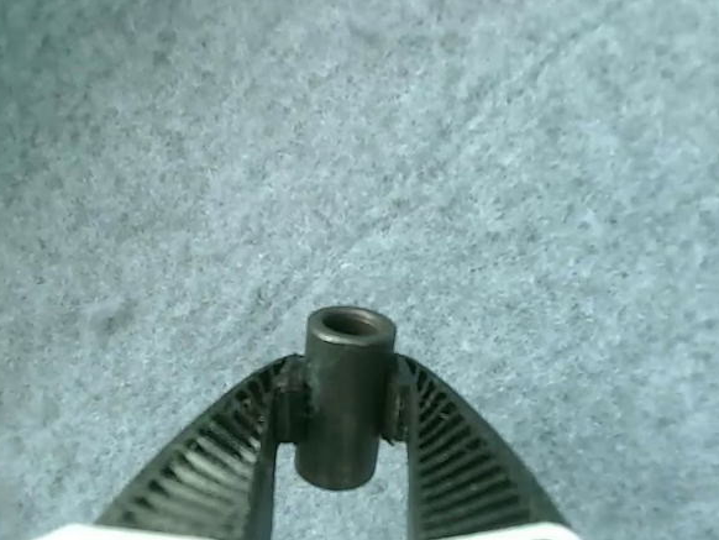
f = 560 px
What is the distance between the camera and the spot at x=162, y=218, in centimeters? 19.3 centimeters
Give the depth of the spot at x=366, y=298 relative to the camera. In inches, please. 6.8 inches
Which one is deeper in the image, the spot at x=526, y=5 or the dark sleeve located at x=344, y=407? the spot at x=526, y=5
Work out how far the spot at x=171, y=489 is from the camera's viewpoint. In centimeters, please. 8.1 centimeters
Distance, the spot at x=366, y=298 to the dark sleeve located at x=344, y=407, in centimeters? 6.8 centimeters
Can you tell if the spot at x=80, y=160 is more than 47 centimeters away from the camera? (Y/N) N
